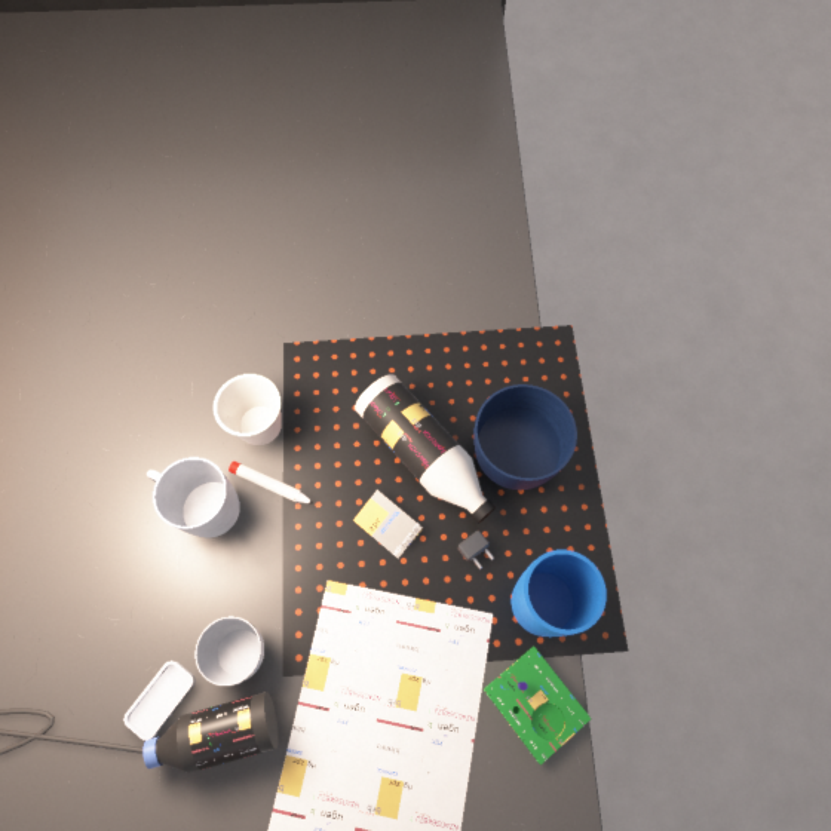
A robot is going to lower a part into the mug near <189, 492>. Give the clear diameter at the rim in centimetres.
8.2
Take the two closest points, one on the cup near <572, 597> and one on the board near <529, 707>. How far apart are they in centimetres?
1.3
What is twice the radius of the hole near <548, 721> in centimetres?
3.9
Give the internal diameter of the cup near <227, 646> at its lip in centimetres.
7.1
